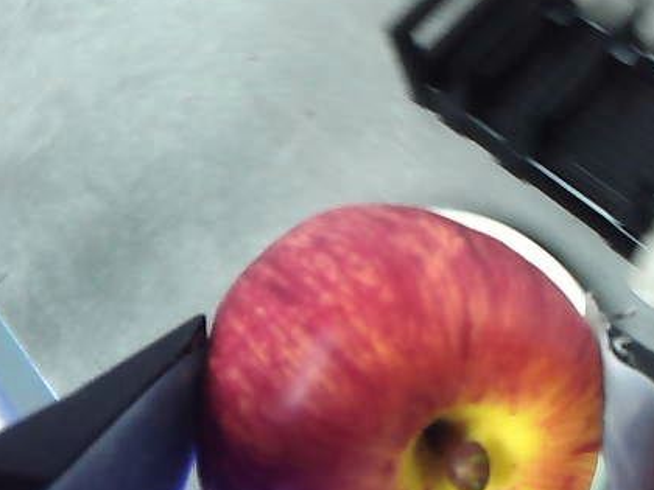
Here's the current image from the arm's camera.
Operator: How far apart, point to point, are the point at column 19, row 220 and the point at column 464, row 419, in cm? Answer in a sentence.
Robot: The estimated distance from the point at column 464, row 419 to the point at column 19, row 220 is 49 cm.
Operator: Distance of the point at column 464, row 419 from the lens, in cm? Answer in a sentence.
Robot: The distance from the camera to the point at column 464, row 419 is 11 cm.
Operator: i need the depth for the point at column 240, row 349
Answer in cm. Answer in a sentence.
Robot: Looking through the camera, the point at column 240, row 349 is about 11 cm away.
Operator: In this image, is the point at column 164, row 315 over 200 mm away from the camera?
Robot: Yes
